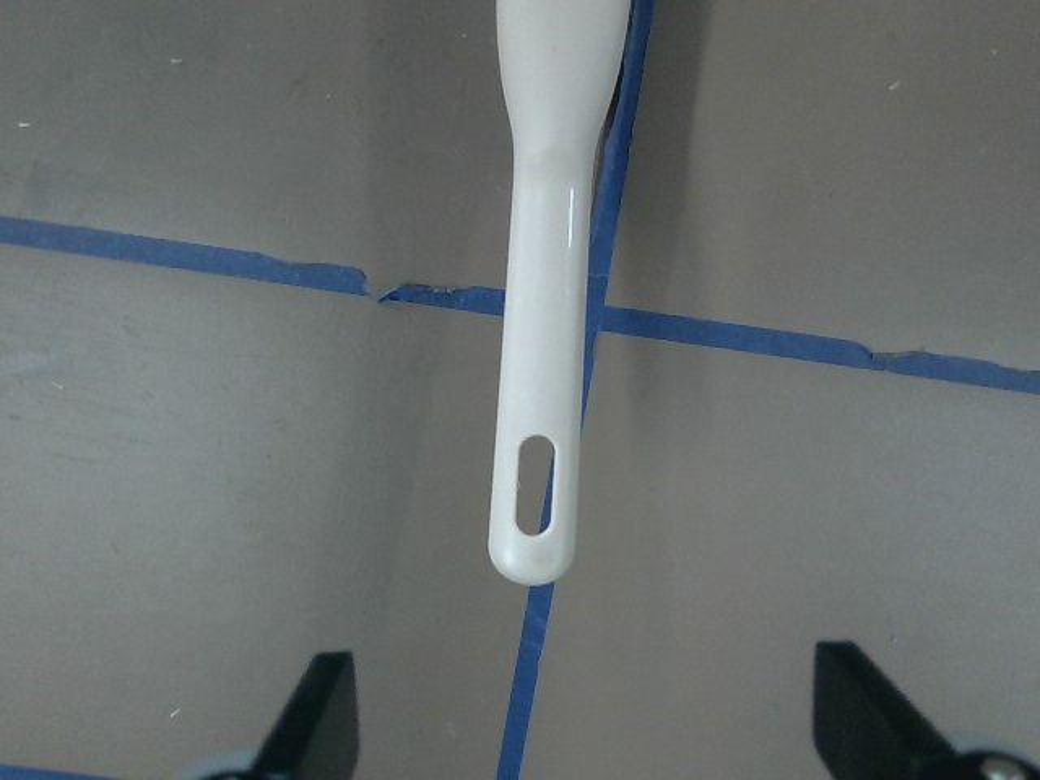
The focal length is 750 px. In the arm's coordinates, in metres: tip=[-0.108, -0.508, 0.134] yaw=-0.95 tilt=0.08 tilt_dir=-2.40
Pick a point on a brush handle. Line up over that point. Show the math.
Brush handle: at (561, 47)
Spot straight below the gripper: (565, 567)
Gap right in the picture ≈ 0.002 m
Gap up in the picture ≈ 0.141 m
Picture right, in the arm's axes = (cos(yaw), sin(yaw)) = (cos(-0.95), sin(-0.95)) = (0.582, -0.813)
Picture up, in the arm's axes = (-sin(yaw), cos(yaw)) = (0.813, 0.582)
Move = gap right * picture right + gap up * picture up = 0.002 * (0.582, -0.813) + 0.141 * (0.813, 0.582) = (0.116, 0.080) m
Target = tip + move = (-0.108, -0.508) + (0.116, 0.080) = (0.008, -0.428) m
Length of the move = sqrt(0.116^2 + 0.080^2) = 0.141 m
Lined up already (within 0.02 m)? 0.141 >= 0.02, so no
